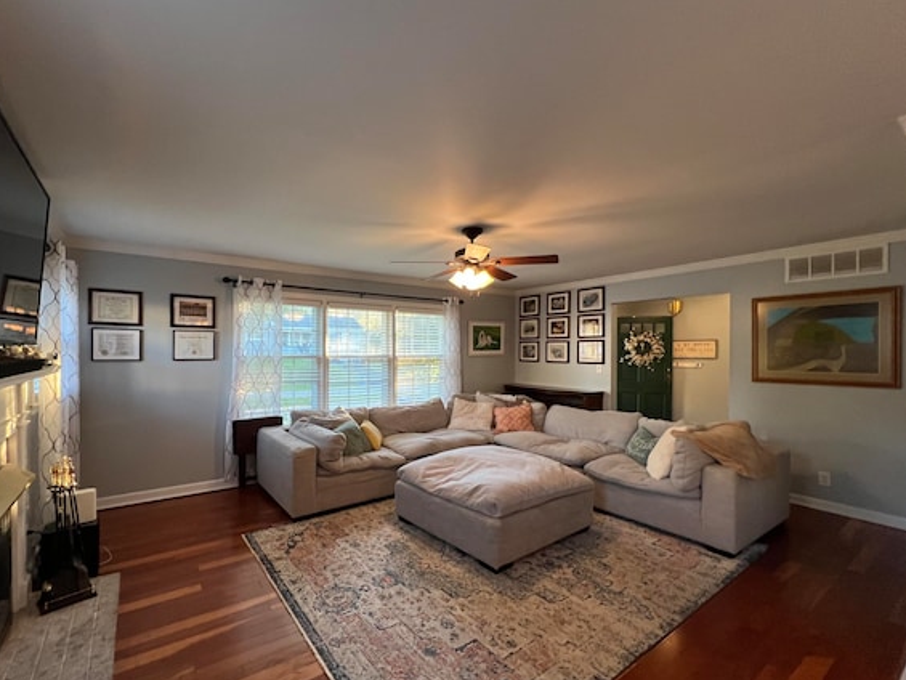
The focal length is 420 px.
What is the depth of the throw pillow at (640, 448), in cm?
368.5
